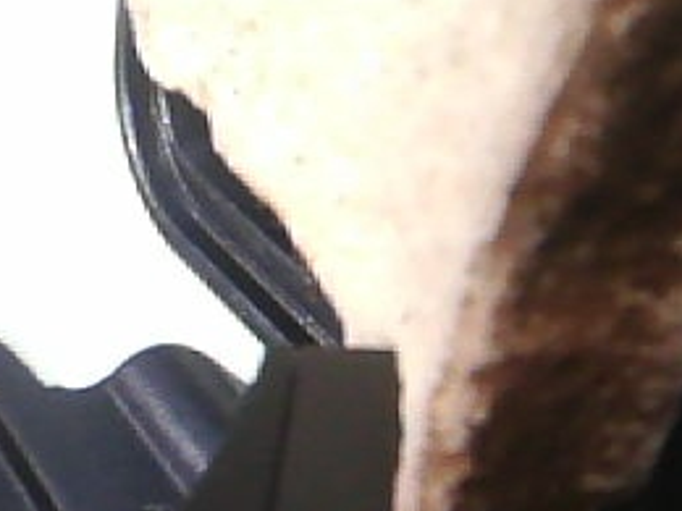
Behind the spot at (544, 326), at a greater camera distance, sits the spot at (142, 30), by 10.0 cm.
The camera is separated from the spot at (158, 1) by 17.2 cm.
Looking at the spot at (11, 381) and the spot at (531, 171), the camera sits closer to the spot at (531, 171).
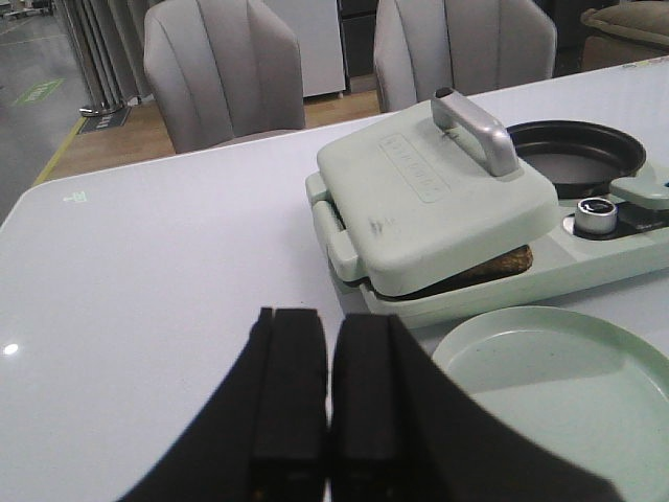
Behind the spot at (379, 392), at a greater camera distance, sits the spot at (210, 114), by 157.8 cm.
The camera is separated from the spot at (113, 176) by 85.6 cm.
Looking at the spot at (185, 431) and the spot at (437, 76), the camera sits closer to the spot at (185, 431).
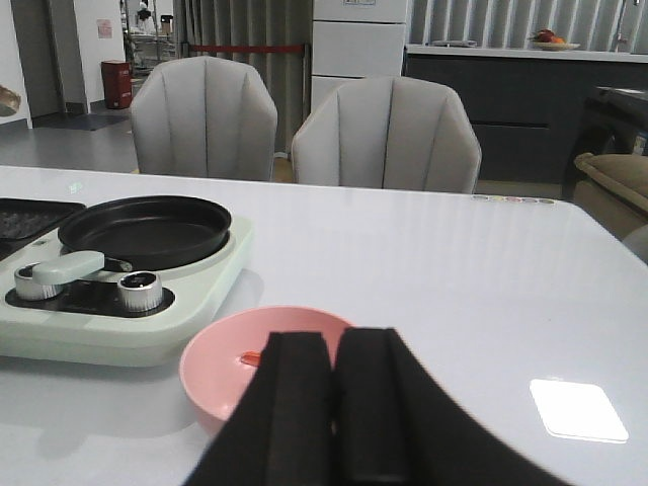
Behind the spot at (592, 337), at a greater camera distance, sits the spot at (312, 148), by 79.6 cm.
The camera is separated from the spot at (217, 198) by 82.1 cm.
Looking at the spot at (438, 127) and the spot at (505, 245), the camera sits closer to the spot at (505, 245).
